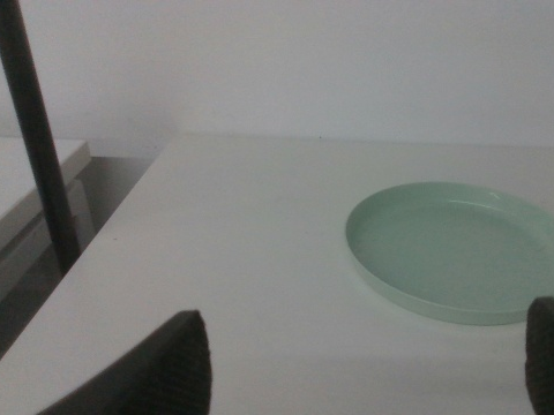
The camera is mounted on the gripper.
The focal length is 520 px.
Query: Splitting the photo down the middle, which half would be safe to throw away if the green bowl at column 461, row 248 is needed, left or right?
Result: left
Query: Would the green bowl at column 461, row 248 appear on the right or left if this photo were shown unmirrored?
Result: right
